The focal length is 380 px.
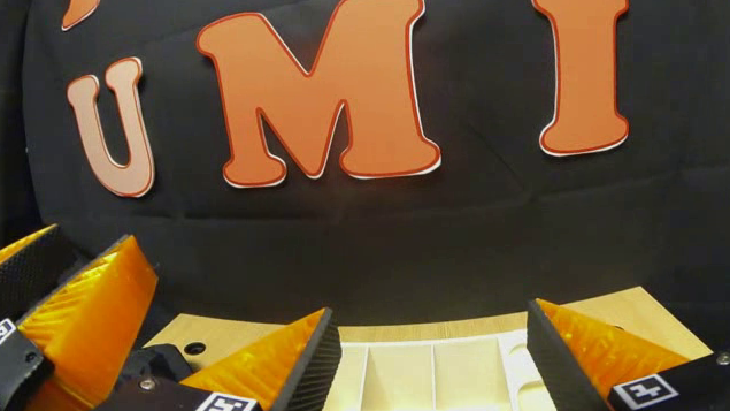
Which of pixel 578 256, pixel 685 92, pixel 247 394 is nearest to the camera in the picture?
pixel 247 394

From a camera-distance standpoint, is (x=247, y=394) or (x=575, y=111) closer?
(x=247, y=394)

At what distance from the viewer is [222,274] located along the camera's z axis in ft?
2.39

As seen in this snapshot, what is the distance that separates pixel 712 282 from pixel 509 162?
65.7cm

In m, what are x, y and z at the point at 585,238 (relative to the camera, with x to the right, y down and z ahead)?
(0.390, 0.081, 0.575)

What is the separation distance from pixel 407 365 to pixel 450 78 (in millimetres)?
447

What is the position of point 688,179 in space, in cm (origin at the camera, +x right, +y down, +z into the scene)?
(58.3, -2.9, 48.0)

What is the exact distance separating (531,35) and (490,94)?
0.12 metres

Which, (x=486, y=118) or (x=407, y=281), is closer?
(x=486, y=118)

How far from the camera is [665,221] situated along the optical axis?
530 millimetres

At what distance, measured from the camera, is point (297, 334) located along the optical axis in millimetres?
136

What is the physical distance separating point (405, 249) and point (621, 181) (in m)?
0.40

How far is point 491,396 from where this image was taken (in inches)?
17.56

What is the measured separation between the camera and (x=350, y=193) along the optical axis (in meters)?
0.59

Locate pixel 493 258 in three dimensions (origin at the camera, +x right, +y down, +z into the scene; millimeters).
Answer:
(223, 111, 617)

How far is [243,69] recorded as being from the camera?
50.8cm

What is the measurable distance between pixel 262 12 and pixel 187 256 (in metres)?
0.56

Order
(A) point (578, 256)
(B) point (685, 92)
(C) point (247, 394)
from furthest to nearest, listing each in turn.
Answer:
(A) point (578, 256)
(B) point (685, 92)
(C) point (247, 394)

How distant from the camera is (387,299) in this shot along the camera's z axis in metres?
0.70

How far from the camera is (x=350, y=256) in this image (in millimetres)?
654

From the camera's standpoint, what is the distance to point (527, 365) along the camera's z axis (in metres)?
0.36

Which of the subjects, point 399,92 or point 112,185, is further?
point 112,185

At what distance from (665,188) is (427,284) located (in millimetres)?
487
